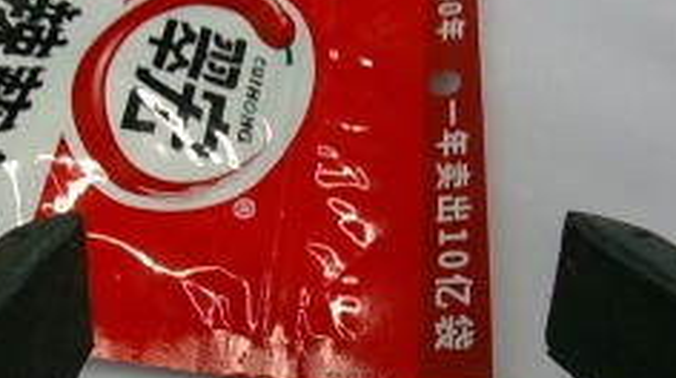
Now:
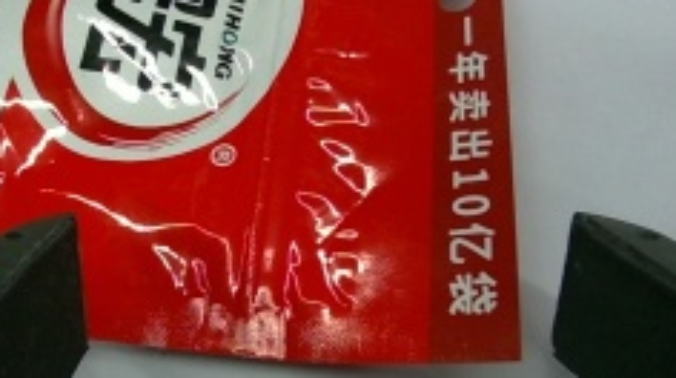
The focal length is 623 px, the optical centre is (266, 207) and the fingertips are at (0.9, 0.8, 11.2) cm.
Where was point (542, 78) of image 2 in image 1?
[514, 154]
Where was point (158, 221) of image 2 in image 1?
[189, 265]
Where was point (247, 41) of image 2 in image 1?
[266, 111]
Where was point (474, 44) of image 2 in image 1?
[457, 124]
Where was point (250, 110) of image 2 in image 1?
[268, 171]
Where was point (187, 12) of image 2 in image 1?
[214, 84]
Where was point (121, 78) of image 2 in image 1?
[157, 138]
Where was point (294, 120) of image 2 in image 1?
[305, 181]
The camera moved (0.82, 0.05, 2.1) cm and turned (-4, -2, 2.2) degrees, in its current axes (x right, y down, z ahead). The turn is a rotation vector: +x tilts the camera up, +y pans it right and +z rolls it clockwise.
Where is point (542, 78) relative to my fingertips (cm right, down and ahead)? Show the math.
Same point in image 1: (514, 154)
Lens distortion: small
Corrected for the turn = (514, 154) rotated by (4, 2, -2.2) degrees = (539, 99)
Shift in y = 99 - 78 = 21 px
Pixels from centre = 99 - 207 = -108 px
Depth = (focal length * move down - pixels from centre * move ahead) / shift = (623 * 0.05 - (-108) * 2.1) / 21 = (31.15 - (-226.8)) / 21 = 257.95 / 21 = 12.3 cm
Right of the camera = (x - centre x) * depth / focal length = (542 - 266) * 12.3 / 623 = 5.4 cm
Down from the camera = (y - centre y) * depth / focal length = (78 - 207) * 12.3 / 623 = -2.5 cm
Offset = (right, down, depth) - fingertips = (5.4, -2.5, 12.3) - (0.9, 0.8, 11.2) = (4.5, -3.3, 1.1) cm
Would the fingertips close on that exact spot? no
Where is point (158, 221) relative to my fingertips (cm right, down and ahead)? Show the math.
Same point in image 1: (189, 265)
Lens distortion: small
Corrected for the turn = (189, 265) rotated by (4, 2, -2.2) degrees = (213, 224)
Shift in x = 213 - 158 = 55 px
Pixels from centre = 213 - 266 = -53 px
Depth = (focal length * move right - pixels from centre * move ahead) / shift = (623 * 0.82 - (-53) * 2.1) / 55 = (510.86 - (-111.3)) / 55 = 622.16 / 55 = 11.3 cm
Right of the camera = (x - centre x) * depth / focal length = (158 - 266) * 11.3 / 623 = -2.0 cm
Down from the camera = (y - centre y) * depth / focal length = (221 - 207) * 11.3 / 623 = 0.3 cm
Offset = (right, down, depth) - fingertips = (-2.0, 0.3, 11.3) - (0.9, 0.8, 11.2) = (-2.9, -0.5, 0.1) cm
Would the fingertips close on that exact spot? maybe
